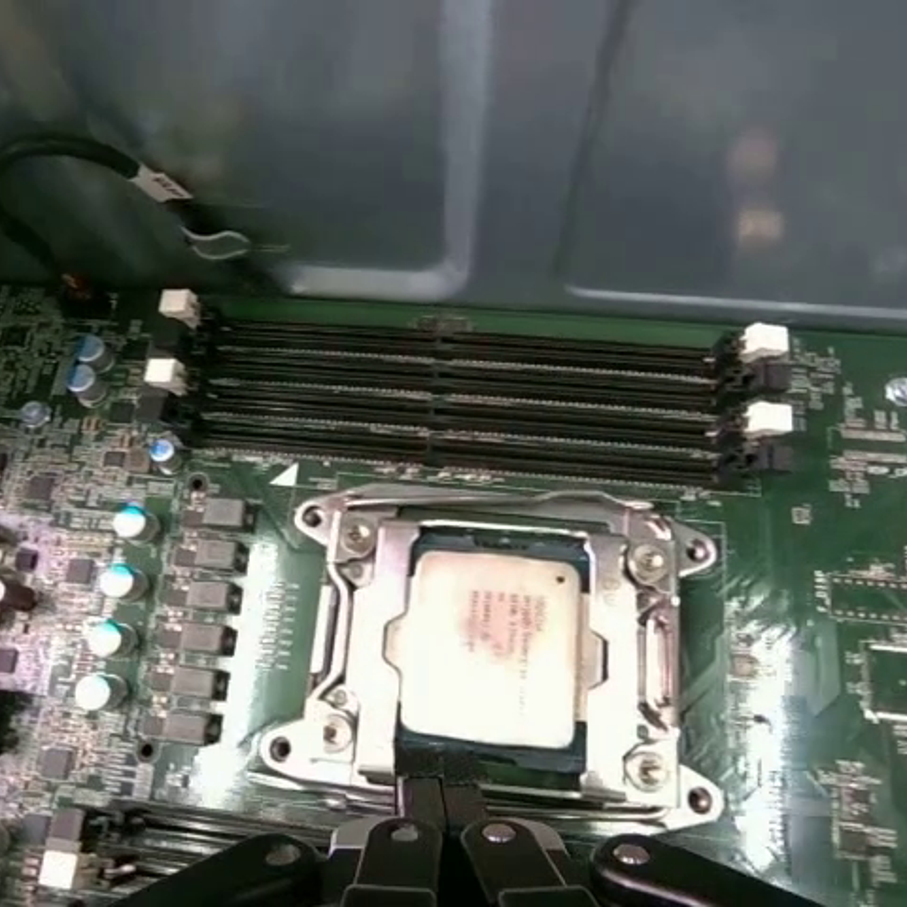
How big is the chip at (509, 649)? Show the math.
Actual size ~ 4.3 cm
Edges: (386, 643), (576, 653)
Size in pixels = sqrt((576 - 386)**2 + (653 - 643)**2) = 190 px
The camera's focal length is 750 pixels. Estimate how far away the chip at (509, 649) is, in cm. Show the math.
Distance = focal length * actual size / size in pixels = 750 * 4.3 / 190 = 17.0 cm
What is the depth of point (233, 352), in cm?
20.5
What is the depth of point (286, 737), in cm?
17.3
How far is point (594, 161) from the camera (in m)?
0.151
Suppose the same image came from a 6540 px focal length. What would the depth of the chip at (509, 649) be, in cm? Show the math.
Distance = focal length * actual size / size in pixels = 6540 * 4.3 / 190 = 148.0 cm
